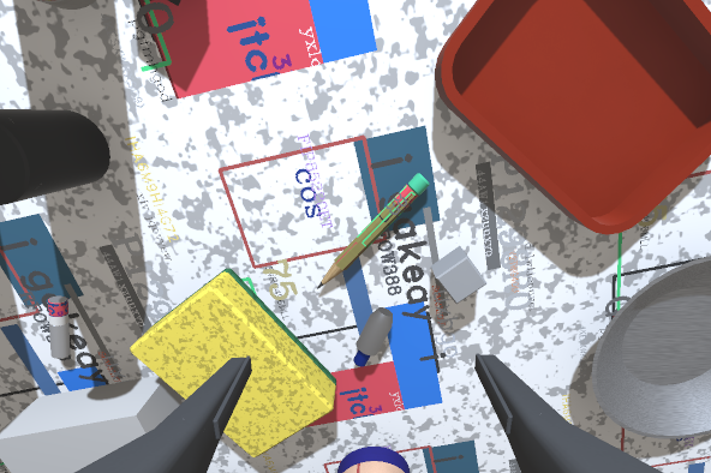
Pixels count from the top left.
Tell me if the tray seen at (596, 81) is further right than the fingers. (yes/no)
yes
fingertips to the plug seen at (372, 335), forward component along the approach axis only (inches)? Round it. Leave out the unit.
5
The pencil seen at (376, 227): how far in front of the fingers, along the direction the hand points (inches)? Round it. Leave out the unit.
5
What's the tool-frame vertical offset between the gripper's line and the cylinder seen at (21, 153) (inches)? Round it. Leave out the unit. Use signs: + is down.
-2
